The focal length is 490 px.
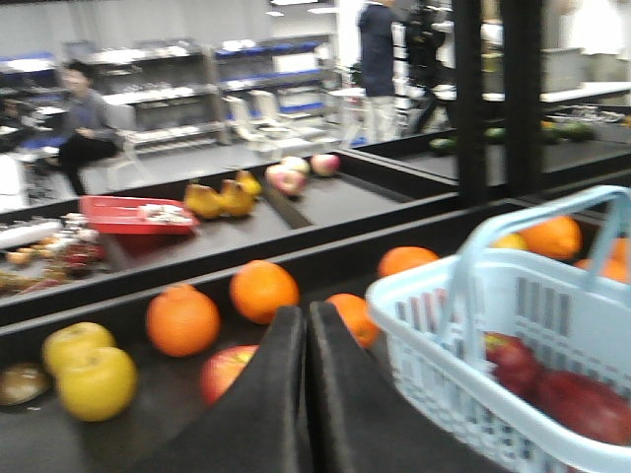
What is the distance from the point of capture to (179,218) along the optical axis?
1220 millimetres

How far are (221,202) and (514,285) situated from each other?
87.6cm

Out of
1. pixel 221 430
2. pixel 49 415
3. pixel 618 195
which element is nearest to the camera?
pixel 221 430

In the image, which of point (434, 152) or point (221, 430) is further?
point (434, 152)

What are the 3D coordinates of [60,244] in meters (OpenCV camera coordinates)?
(-0.542, 0.062, 1.122)

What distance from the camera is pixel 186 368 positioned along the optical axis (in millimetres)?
667

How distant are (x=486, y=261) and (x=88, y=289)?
0.608 m

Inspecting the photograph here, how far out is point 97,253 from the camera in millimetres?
1106

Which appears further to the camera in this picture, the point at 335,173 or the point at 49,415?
the point at 335,173

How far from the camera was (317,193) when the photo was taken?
141.9cm

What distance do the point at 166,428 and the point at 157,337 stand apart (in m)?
0.143

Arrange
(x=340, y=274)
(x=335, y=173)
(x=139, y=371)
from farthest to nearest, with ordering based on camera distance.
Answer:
1. (x=335, y=173)
2. (x=340, y=274)
3. (x=139, y=371)

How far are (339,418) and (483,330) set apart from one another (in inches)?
20.71

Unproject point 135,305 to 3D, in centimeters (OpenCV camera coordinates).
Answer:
(-24.1, 13.0, 72.4)

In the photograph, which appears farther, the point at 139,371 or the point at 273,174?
the point at 273,174

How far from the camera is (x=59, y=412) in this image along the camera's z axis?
601 mm

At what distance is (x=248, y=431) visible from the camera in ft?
0.221

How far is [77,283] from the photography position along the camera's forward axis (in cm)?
80.5

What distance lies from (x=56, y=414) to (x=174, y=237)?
615 millimetres

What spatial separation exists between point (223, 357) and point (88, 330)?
0.754 ft

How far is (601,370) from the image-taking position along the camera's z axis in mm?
452

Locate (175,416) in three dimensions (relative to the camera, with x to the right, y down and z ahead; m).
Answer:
(-0.143, 0.231, 0.572)

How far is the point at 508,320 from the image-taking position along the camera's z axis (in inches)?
21.19
